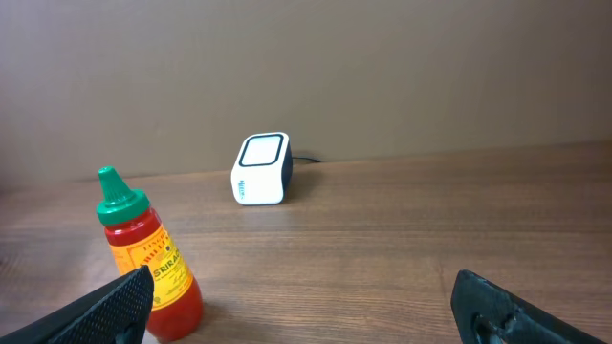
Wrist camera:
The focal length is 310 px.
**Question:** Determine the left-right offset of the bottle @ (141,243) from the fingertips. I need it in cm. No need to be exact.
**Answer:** Left 14 centimeters.

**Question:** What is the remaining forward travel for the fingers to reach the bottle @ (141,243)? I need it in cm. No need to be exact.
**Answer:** 14 centimeters.

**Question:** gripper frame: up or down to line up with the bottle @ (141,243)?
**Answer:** Down.

